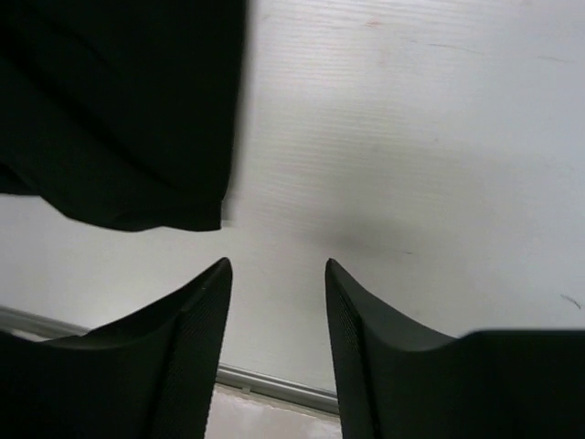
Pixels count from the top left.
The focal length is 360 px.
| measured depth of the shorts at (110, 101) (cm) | 24.3 |
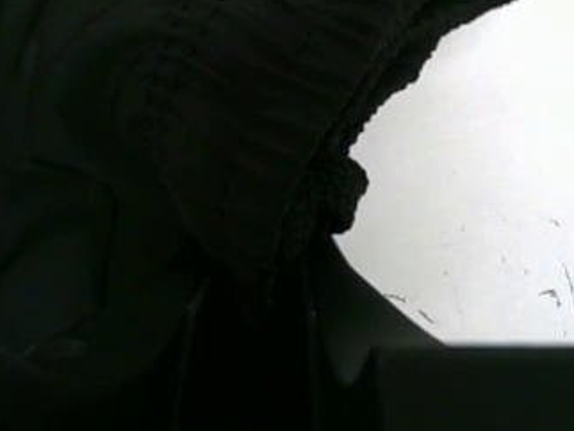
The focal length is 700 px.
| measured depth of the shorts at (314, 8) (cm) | 10.4 |
